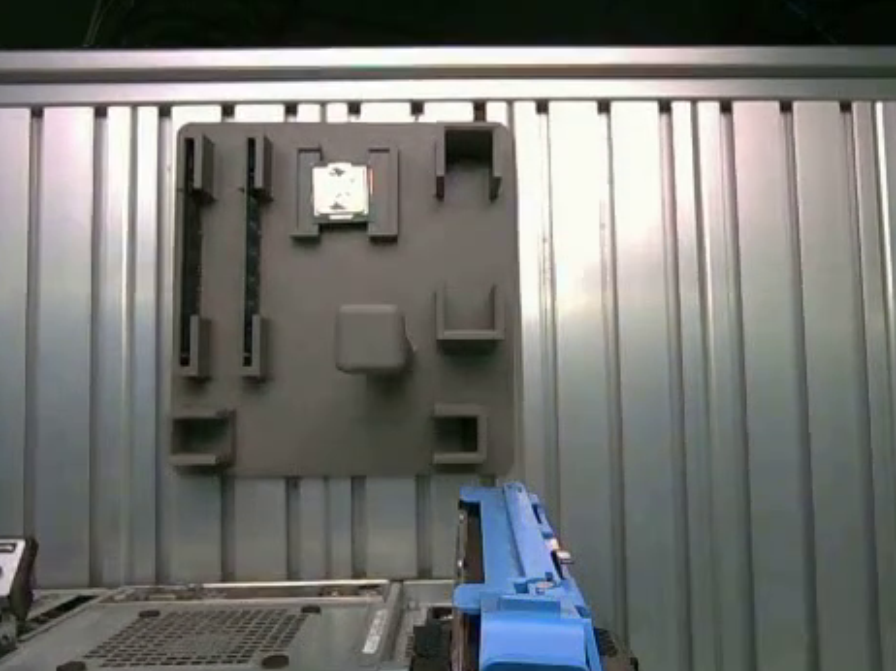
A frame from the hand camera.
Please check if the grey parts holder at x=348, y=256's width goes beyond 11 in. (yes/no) no
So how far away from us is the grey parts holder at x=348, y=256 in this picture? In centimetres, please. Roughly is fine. 47 cm
